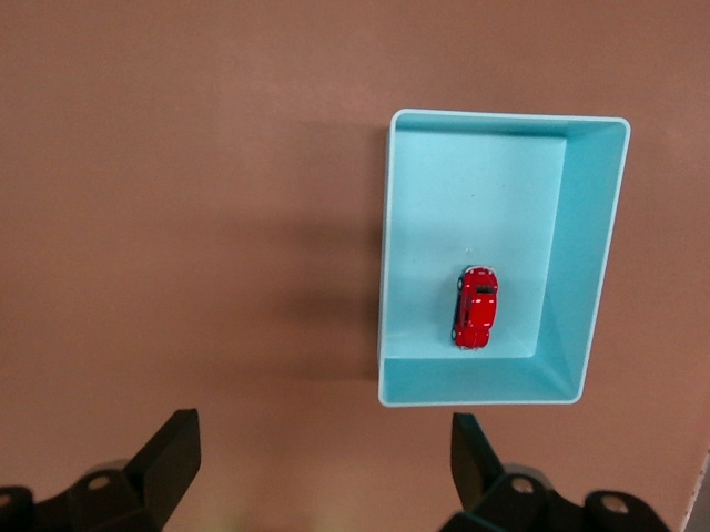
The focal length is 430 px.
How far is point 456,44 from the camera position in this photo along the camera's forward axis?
0.480 m

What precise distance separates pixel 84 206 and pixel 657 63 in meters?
0.693

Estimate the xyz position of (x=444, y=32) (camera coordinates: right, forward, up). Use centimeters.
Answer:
(9.7, 47.6, 26.3)

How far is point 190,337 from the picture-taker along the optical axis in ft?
1.817

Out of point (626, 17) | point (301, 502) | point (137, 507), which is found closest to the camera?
point (137, 507)

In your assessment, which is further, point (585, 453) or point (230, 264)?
point (585, 453)

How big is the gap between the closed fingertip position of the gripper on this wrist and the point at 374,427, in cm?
47.4

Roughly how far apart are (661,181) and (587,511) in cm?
57.5

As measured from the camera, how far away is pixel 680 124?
1.701 feet

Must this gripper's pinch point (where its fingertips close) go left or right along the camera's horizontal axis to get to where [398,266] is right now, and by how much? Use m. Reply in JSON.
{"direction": "right", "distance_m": 0.063}

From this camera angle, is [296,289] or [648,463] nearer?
[296,289]

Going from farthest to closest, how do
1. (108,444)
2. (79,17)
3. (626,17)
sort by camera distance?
(108,444)
(626,17)
(79,17)

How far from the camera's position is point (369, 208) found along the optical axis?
1.720 ft

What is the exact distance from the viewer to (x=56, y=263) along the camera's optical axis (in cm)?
51.7

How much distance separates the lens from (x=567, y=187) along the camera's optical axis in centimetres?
51.7

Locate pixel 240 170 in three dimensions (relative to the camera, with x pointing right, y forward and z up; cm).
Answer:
(-13.8, 50.3, 11.5)

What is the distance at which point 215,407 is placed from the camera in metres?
0.583

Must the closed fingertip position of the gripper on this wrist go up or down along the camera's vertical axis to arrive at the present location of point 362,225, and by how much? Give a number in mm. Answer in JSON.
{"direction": "up", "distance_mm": 112}

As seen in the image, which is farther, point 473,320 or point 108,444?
point 108,444

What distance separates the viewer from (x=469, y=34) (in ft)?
1.569

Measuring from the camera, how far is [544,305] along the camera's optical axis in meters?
0.568

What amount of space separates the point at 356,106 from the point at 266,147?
0.374ft

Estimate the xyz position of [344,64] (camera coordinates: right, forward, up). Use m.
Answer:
(-0.015, 0.479, 0.228)

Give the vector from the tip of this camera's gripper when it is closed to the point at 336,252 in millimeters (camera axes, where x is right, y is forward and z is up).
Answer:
(-15, 372, 79)

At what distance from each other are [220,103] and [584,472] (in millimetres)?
728

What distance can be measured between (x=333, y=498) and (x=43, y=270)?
499 mm
